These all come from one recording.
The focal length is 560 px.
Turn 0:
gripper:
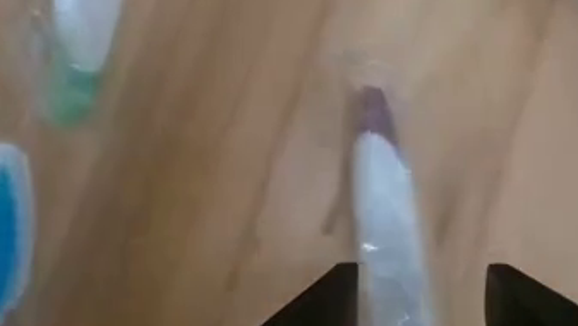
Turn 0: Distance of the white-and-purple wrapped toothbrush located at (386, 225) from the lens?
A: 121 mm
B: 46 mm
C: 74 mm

A: 121 mm

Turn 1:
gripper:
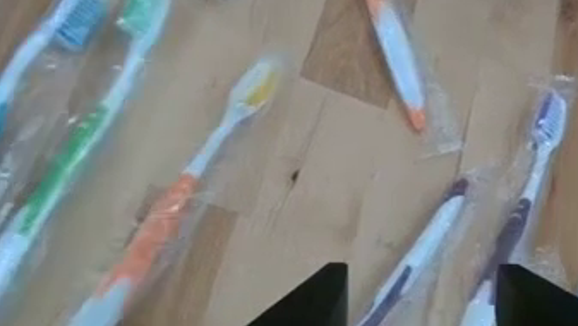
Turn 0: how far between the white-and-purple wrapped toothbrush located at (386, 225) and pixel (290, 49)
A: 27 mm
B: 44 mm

B: 44 mm

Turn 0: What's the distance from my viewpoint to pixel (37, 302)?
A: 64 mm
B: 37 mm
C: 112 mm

C: 112 mm

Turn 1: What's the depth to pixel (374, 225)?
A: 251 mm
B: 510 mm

A: 251 mm

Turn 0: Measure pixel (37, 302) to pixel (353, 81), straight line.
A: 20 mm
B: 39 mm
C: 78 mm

C: 78 mm

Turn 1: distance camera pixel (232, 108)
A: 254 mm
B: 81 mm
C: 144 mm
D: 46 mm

A: 254 mm

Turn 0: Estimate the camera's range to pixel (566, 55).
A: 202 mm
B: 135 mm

B: 135 mm

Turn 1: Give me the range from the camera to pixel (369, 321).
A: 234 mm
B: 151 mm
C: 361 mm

A: 234 mm

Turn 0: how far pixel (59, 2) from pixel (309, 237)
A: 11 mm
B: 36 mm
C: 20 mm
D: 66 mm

D: 66 mm

